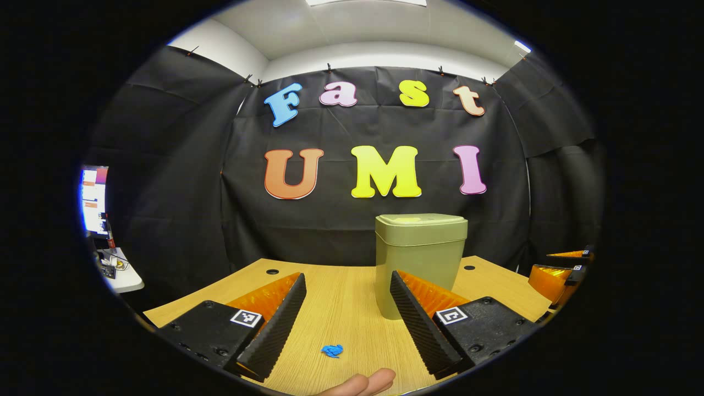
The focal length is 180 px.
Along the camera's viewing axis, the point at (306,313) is 33.9 cm out.
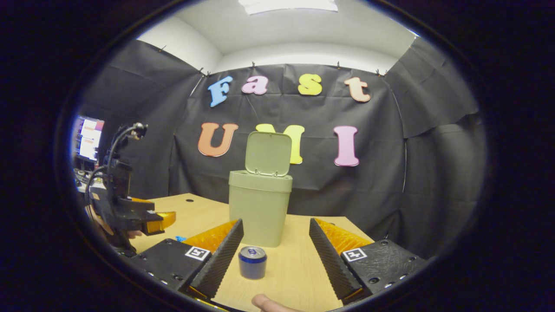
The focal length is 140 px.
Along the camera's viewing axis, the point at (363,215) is 73.9 cm out.
